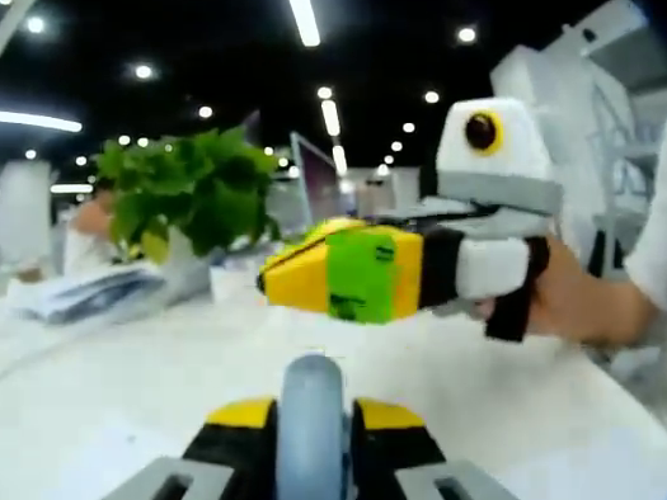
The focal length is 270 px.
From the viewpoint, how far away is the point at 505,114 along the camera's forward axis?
0.104 m

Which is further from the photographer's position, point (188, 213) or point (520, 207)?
point (188, 213)

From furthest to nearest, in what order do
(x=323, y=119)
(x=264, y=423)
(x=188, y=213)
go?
1. (x=323, y=119)
2. (x=188, y=213)
3. (x=264, y=423)

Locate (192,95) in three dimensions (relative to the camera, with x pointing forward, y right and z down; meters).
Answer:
(3.121, -2.029, -2.332)

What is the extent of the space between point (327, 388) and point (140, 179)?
0.351 m

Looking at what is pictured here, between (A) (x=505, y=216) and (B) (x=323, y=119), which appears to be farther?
(B) (x=323, y=119)

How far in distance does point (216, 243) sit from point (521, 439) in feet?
1.283

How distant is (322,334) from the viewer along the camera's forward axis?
24.3 centimetres

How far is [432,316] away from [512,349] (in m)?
0.103

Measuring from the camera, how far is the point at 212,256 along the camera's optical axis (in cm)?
37.3

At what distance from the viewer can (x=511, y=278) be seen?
3.26 inches

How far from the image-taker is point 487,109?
11.2cm

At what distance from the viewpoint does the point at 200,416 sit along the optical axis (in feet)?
0.392

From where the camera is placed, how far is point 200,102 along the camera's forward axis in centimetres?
334.1

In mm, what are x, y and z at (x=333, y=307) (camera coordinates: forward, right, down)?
(71, 0, 15)

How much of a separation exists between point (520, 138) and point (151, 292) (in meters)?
0.483

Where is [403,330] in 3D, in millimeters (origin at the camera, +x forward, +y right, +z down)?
(243, 67, 76)

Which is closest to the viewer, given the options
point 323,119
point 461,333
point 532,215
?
point 532,215

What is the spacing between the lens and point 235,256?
1.172 feet

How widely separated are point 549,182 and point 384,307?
10.3 centimetres

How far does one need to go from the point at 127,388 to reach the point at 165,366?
42 millimetres

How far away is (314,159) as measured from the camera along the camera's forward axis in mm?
543

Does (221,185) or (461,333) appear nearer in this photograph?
(461,333)
